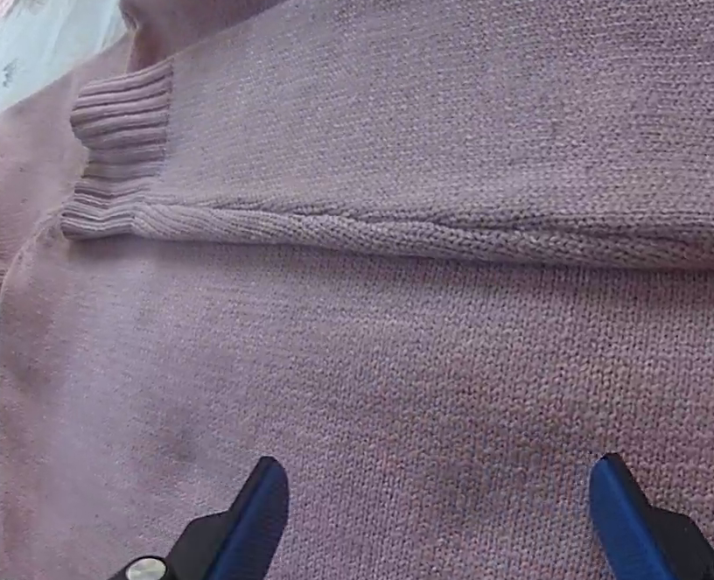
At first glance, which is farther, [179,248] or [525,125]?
[179,248]

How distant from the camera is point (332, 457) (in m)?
0.152

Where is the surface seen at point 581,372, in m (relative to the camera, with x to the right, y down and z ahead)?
(0.055, 0.020, 0.123)

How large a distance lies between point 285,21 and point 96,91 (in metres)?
0.126

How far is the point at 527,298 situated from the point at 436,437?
0.044 m

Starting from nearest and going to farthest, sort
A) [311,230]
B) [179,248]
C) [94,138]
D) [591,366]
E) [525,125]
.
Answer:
[591,366] → [525,125] → [311,230] → [179,248] → [94,138]

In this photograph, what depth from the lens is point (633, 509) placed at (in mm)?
83

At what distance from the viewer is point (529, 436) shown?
4.92 inches

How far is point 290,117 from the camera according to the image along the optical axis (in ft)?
0.649

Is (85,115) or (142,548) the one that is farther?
(85,115)

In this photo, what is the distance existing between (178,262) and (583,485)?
168mm

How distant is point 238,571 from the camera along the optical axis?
85mm

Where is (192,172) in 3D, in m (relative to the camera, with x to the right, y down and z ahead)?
(-0.071, -0.050, 0.219)

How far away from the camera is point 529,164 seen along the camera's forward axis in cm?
14.0

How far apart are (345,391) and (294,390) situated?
0.061ft

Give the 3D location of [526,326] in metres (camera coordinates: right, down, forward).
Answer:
(0.043, 0.009, 0.133)

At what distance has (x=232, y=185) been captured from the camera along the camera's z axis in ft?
0.660

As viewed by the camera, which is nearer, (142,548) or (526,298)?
(526,298)

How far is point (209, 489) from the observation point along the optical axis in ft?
0.568

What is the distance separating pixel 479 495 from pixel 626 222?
79 mm

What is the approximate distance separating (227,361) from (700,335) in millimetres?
147

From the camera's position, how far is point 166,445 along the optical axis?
0.620 feet

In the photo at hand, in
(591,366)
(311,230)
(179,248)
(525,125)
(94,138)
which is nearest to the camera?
(591,366)
